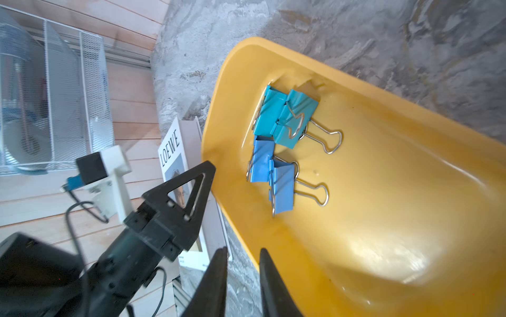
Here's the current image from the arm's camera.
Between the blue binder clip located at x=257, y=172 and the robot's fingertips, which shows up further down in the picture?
the robot's fingertips
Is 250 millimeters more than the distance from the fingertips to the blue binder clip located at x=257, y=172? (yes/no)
yes
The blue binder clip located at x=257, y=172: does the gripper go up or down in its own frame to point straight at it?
down
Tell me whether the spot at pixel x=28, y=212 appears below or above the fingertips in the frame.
above
